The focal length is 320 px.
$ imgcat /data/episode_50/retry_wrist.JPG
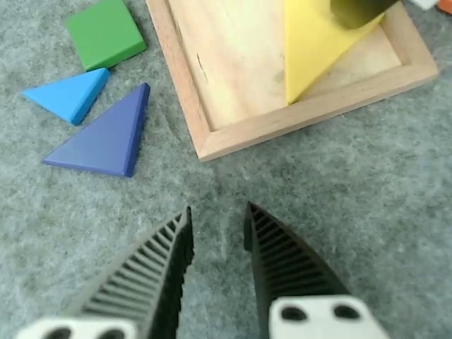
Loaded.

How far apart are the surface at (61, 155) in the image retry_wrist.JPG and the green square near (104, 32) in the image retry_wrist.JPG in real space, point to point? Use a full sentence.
The distance from the surface at (61, 155) in the image retry_wrist.JPG to the green square near (104, 32) in the image retry_wrist.JPG is 0.064 m.

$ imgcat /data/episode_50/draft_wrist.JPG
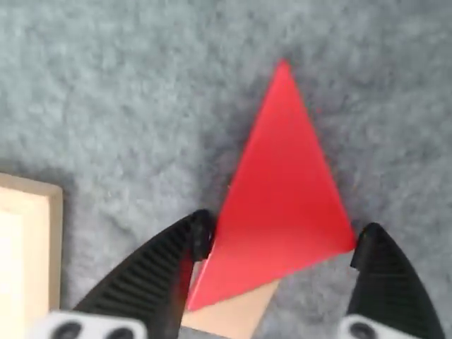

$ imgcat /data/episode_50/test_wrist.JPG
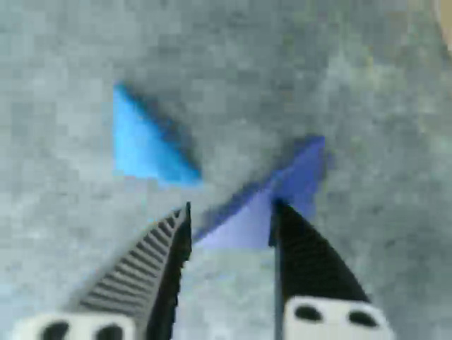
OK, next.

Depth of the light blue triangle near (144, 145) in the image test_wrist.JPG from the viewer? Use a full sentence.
From the lens, the light blue triangle near (144, 145) in the image test_wrist.JPG is about 0.125 m away.

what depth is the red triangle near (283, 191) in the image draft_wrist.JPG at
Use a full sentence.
The depth of the red triangle near (283, 191) in the image draft_wrist.JPG is 0.105 m.

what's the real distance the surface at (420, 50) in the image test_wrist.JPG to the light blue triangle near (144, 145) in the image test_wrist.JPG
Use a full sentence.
The estimated distance from the light blue triangle near (144, 145) in the image test_wrist.JPG to the surface at (420, 50) in the image test_wrist.JPG is 0.105 m.

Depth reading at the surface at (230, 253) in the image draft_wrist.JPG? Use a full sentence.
The z-distance from the camera to the surface at (230, 253) in the image draft_wrist.JPG is 0.114 m.

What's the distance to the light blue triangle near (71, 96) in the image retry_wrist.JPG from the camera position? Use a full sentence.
The distance from the camera to the light blue triangle near (71, 96) in the image retry_wrist.JPG is 0.158 m.

